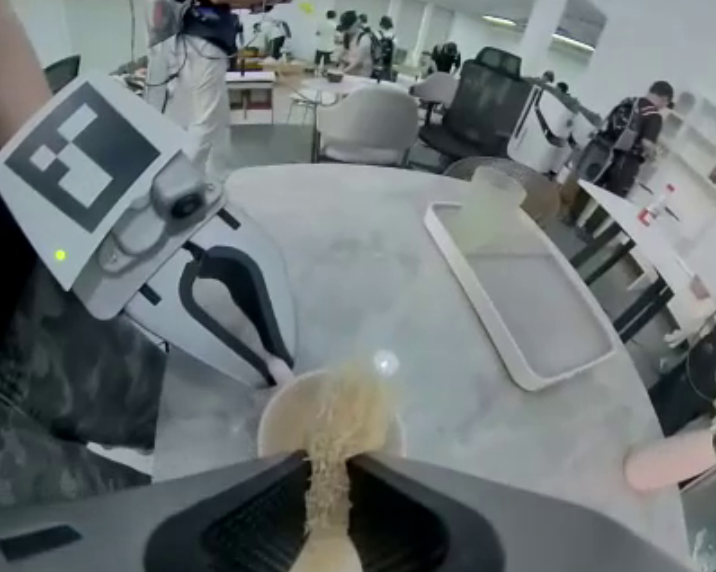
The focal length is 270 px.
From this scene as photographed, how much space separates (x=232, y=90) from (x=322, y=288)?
281.6cm

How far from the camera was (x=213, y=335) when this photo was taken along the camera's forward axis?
0.466 feet

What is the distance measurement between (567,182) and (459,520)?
3728mm

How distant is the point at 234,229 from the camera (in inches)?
6.27

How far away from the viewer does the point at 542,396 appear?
28.2cm

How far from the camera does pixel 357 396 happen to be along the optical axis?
0.10 m

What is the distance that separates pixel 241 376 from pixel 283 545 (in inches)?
3.96

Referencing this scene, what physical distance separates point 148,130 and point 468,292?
0.36 metres

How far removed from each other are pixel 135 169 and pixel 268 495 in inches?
5.68

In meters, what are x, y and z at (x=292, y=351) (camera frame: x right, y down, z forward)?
(-0.043, 0.043, 0.171)

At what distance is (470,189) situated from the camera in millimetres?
385

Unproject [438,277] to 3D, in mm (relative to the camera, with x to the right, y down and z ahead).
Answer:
(111, -12, 372)

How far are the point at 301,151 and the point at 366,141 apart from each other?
1116 mm

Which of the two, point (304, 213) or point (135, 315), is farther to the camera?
point (304, 213)

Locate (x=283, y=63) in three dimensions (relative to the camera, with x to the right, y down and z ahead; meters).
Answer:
(-0.800, -2.579, 2.629)

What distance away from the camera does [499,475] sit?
21.5 cm

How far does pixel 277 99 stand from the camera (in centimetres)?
223.1

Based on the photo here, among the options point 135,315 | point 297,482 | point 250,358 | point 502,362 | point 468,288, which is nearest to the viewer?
point 297,482

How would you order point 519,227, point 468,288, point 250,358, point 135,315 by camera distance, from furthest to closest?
point 519,227 → point 468,288 → point 250,358 → point 135,315

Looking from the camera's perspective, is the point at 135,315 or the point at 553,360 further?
the point at 553,360

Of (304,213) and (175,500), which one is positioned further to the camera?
(304,213)

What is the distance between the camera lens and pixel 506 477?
0.703 feet

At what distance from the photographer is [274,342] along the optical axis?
16.5 cm
